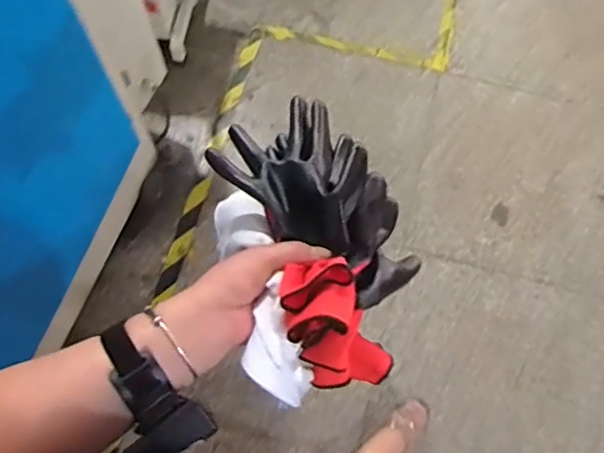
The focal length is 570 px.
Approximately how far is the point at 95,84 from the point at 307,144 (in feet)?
2.253

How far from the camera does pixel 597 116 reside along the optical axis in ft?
5.665

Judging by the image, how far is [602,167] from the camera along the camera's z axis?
168.8 cm

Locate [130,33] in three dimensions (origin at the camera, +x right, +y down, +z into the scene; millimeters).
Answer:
(-379, -427, 1271)

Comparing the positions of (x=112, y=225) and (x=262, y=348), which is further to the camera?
(x=112, y=225)

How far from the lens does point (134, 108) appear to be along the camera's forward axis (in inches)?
56.69

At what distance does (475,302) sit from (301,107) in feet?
3.707

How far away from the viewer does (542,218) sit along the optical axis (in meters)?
1.630

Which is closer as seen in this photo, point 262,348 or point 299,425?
point 262,348

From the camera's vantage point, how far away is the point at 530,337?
4.965ft

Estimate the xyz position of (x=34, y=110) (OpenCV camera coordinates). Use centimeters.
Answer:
(-43.4, -18.7, 93.2)

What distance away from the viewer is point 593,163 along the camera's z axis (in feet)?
5.544

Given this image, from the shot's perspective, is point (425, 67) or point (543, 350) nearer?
point (543, 350)

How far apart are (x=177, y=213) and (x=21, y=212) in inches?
24.56

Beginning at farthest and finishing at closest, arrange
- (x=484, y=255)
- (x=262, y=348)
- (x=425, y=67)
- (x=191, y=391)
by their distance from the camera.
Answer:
(x=425, y=67)
(x=484, y=255)
(x=191, y=391)
(x=262, y=348)

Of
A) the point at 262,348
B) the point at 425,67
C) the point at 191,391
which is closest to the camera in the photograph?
the point at 262,348

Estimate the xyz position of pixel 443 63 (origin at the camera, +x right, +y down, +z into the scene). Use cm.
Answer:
(44.4, -51.1, 180.0)

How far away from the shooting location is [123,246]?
1.533 m

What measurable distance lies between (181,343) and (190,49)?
1.465 meters

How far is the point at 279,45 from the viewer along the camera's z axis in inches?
71.14

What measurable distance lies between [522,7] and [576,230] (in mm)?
800

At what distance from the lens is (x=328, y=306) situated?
453mm

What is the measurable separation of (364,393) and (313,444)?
0.175 m
